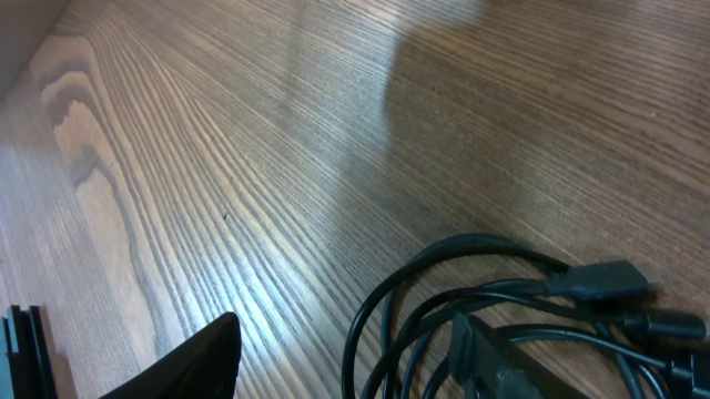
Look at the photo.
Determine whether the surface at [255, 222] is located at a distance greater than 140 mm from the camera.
Yes

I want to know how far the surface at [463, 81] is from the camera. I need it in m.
Around 0.18 m

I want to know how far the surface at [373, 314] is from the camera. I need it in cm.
Around 17 cm

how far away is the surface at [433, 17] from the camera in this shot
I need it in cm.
Around 21 cm

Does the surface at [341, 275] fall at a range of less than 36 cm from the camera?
Yes

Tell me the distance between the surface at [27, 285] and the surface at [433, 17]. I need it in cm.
Around 42 cm

